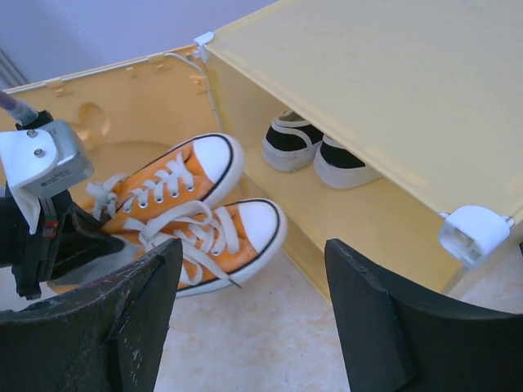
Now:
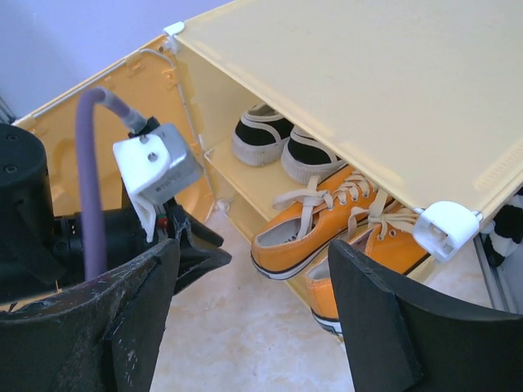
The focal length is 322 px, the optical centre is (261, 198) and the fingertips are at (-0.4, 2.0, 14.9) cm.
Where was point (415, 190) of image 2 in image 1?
[440, 195]
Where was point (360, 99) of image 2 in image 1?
[389, 102]
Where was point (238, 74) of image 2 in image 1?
[263, 81]
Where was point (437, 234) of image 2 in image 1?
[464, 240]
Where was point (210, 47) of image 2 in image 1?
[238, 55]
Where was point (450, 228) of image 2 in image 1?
[477, 233]
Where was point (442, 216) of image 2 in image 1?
[468, 220]
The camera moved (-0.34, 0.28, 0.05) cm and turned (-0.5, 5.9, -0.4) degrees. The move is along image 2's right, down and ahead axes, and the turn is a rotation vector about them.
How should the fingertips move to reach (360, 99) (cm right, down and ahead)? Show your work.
Match in image 1: (389, 102)
Lens distortion: small
Corrected for the turn = (389, 102) rotated by (0.5, -5.9, 0.4) degrees = (353, 103)
Disparity in x = 353 - 360 = -7 px, too small to triangulate
Depth ≈ 26.3 cm
Right of the camera ≈ 8.2 cm
Down from the camera ≈ -8.2 cm
From the fingertips = (right, down, depth) - fingertips = (8.2, -8.2, 26.3) - (-0.4, 2.0, 14.9) = (8.6, -10.2, 11.4) cm
Would closing now pinch that exact spot? no
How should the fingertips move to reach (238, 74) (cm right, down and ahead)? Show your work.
Match in image 1: (263, 81)
Lens distortion: small
Corrected for the turn = (263, 81) rotated by (0.5, -5.9, 0.4) degrees = (231, 77)
Disparity in x = 231 - 238 = -7 px, too small to triangulate
Depth ≈ 29.7 cm
Right of the camera = (x - centre x) × depth / focal length = (238 - 261) × 29.7 / 322 = -2.1 cm
Down from the camera = (y - centre y) × depth / focal length = (74 - 198) × 29.7 / 322 = -11.4 cm
From the fingertips = (right, down, depth) - fingertips = (-2.1, -11.4, 29.7) - (-0.4, 2.0, 14.9) = (-1.7, -13.4, 14.8) cm
Would closing now pinch that exact spot? no
